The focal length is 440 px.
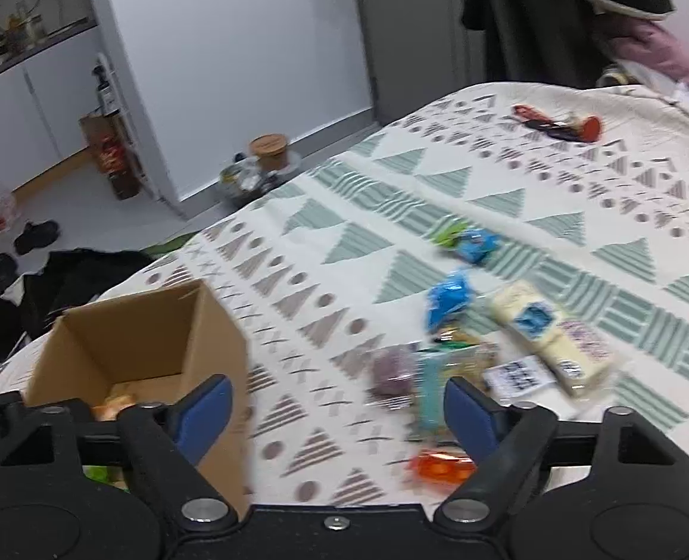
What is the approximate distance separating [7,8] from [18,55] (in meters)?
0.566

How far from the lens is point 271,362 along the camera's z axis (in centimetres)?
38.7

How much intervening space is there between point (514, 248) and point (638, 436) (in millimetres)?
383

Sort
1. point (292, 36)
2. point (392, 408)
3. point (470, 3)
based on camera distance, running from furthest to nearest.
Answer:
1. point (292, 36)
2. point (470, 3)
3. point (392, 408)

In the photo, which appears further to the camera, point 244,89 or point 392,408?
point 244,89

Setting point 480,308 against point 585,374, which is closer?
point 585,374

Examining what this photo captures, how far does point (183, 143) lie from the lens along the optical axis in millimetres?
1387

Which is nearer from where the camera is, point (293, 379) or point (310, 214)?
point (293, 379)

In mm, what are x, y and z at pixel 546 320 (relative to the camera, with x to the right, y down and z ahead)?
(160, 32, 326)

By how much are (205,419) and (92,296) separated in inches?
38.54

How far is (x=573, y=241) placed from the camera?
0.418 metres

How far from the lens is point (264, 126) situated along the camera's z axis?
1552 millimetres

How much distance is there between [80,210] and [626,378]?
2067mm

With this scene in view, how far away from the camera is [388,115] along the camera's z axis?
180.5 centimetres

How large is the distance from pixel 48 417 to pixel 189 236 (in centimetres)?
143.5

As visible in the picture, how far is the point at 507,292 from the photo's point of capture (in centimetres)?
36.3

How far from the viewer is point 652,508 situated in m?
0.048

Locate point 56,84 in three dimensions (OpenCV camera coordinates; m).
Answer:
(-1.571, -1.063, 1.883)

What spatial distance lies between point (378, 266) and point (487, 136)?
0.312 m

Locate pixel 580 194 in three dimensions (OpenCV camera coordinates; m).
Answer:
(0.285, -0.102, 0.477)

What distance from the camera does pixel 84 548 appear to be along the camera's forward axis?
4.2 centimetres

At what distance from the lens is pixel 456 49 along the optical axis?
1.343 m

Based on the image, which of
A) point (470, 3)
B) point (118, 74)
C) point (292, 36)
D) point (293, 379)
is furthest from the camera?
point (292, 36)
